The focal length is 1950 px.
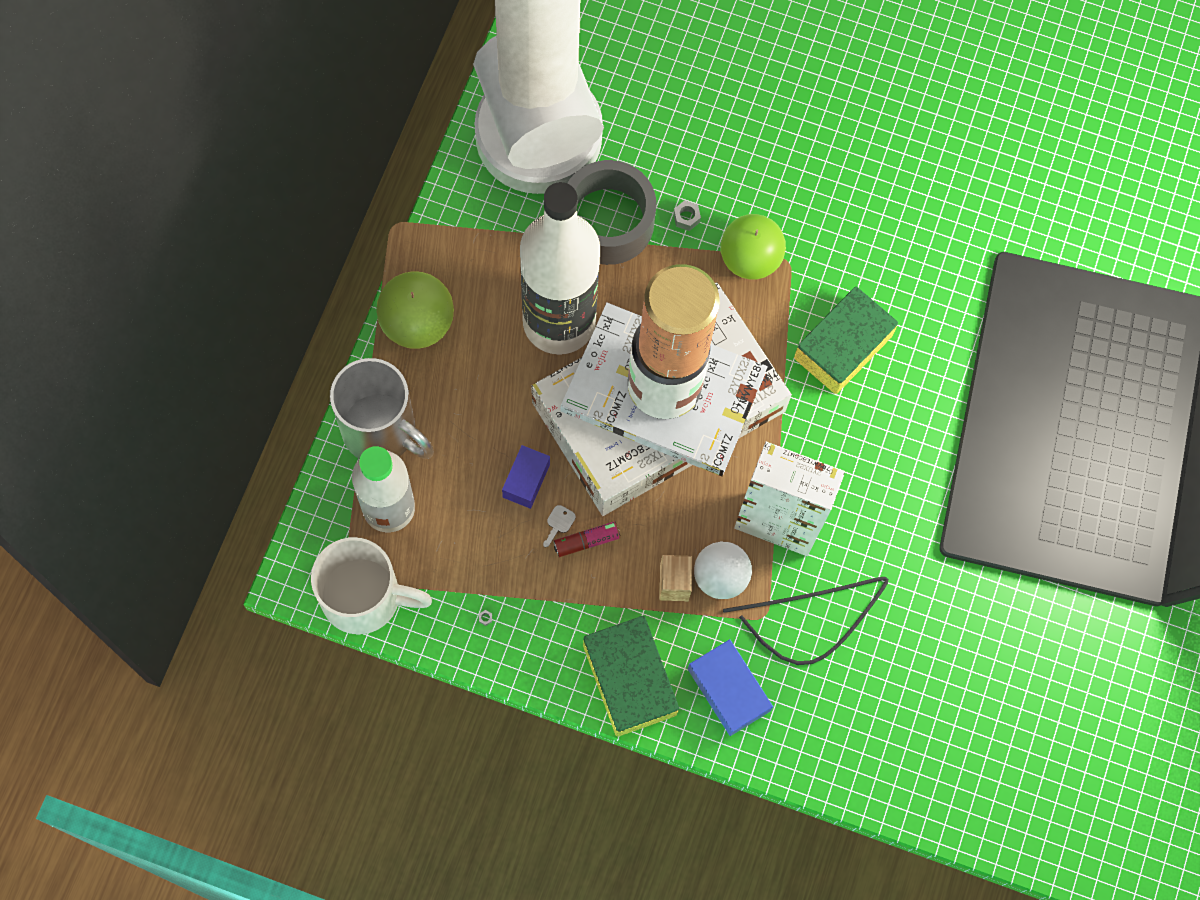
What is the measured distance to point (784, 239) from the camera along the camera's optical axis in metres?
2.009

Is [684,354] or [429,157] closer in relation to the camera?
[684,354]

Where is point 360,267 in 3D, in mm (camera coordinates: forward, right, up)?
(3016, -371, 282)

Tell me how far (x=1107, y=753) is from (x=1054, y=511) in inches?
9.62

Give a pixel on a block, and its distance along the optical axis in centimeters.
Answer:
(526, 476), 194.1 centimeters

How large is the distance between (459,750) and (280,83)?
0.988 m

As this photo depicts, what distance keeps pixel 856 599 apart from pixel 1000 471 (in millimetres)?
199

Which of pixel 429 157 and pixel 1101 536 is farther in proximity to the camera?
pixel 429 157

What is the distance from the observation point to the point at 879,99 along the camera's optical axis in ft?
6.915

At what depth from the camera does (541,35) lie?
180.0 cm

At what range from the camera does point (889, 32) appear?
2132 mm

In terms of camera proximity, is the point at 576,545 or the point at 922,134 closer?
the point at 576,545

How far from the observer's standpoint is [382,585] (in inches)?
75.95

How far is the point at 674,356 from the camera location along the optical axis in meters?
1.752

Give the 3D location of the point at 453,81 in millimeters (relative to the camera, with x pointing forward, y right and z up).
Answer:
(3116, -234, 589)

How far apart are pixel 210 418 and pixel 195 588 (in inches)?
13.23

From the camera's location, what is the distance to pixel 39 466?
2040 mm

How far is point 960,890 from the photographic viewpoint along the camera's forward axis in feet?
9.038
